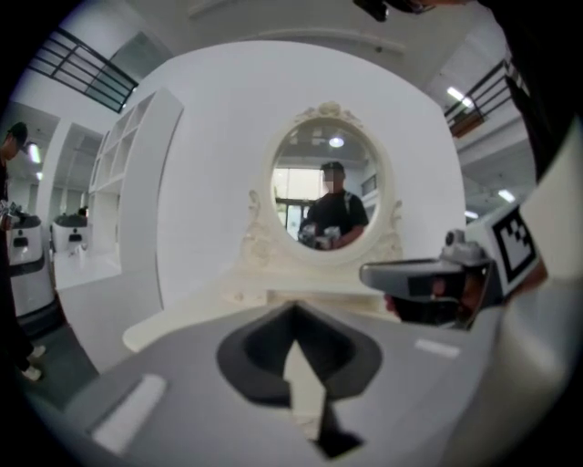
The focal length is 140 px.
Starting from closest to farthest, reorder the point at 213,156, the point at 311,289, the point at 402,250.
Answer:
the point at 311,289 < the point at 402,250 < the point at 213,156

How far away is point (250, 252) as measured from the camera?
0.507m

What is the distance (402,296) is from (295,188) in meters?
0.491

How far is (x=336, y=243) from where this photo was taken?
50.5 centimetres

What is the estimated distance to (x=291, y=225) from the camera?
20.49 inches

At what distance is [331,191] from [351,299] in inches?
16.62

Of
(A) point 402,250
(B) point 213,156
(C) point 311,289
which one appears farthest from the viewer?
(B) point 213,156

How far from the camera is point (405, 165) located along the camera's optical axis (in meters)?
0.465

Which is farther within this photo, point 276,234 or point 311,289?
point 276,234

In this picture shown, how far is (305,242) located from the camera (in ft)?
1.687

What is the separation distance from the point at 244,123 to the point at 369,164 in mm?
604

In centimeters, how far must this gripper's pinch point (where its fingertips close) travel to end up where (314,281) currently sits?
37.7

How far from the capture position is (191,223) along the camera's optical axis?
580 millimetres

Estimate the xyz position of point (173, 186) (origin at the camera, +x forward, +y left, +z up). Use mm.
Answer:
(606, 663, 268)

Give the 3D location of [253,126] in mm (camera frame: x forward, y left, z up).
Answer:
(531, 179, 503)

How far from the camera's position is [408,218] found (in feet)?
1.525

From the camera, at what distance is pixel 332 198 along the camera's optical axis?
1.672 ft

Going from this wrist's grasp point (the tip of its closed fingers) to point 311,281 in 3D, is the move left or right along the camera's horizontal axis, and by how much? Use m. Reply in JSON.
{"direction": "right", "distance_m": 0.058}

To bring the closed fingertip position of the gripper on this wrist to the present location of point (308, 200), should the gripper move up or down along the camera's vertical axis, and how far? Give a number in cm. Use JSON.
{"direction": "up", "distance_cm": 18.5}

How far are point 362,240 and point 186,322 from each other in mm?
630

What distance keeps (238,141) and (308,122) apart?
1.067 ft

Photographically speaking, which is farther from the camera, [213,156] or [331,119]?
[213,156]

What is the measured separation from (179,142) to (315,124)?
79.9 centimetres

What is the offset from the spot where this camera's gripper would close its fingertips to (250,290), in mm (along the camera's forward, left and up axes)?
(293, 139, -123)

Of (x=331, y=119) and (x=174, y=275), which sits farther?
(x=174, y=275)

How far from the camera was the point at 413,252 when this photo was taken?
18.20 inches

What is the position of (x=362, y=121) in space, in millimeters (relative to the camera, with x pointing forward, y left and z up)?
(466, -308, 496)
